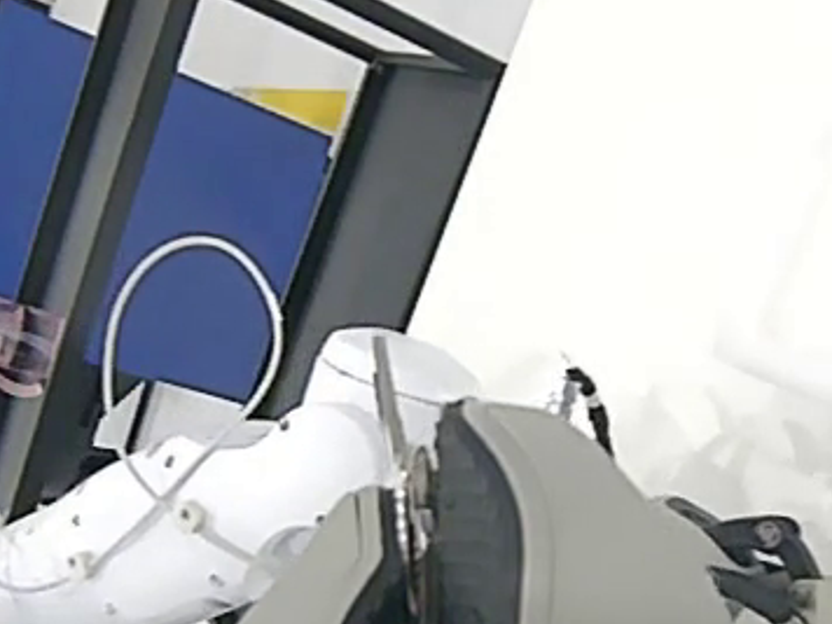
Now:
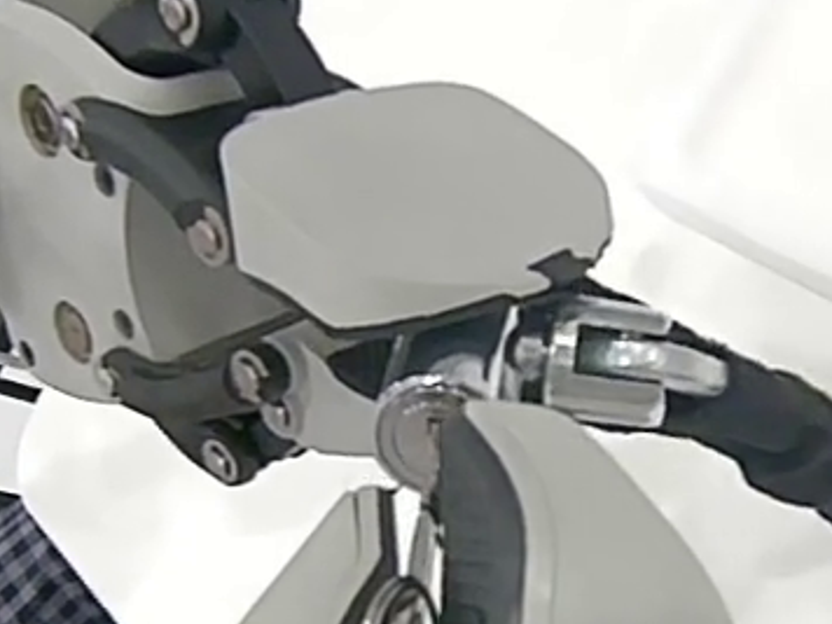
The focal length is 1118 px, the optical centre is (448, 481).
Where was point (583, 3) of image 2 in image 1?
[694, 201]
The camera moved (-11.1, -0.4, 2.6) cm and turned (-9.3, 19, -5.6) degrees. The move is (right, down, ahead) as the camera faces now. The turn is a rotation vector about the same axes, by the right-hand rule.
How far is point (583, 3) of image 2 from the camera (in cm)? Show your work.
In image 1: (694, 201)
Lens distortion: small
Corrected for the turn = (694, 201) rotated by (9.3, -19, 5.6) degrees = (358, 14)
Parallax in x = 358 - 583 = -225 px
Pixels from centre = 358 - 448 = -90 px
Depth = (focal length · move right - pixels from centre · move ahead) / parallax = (1118 · (-11.1) - (-90) · 2.6) / (-225) = (-12409.8 - (-234)) / (-225) = -12175.8 / (-225) = 54.1 cm
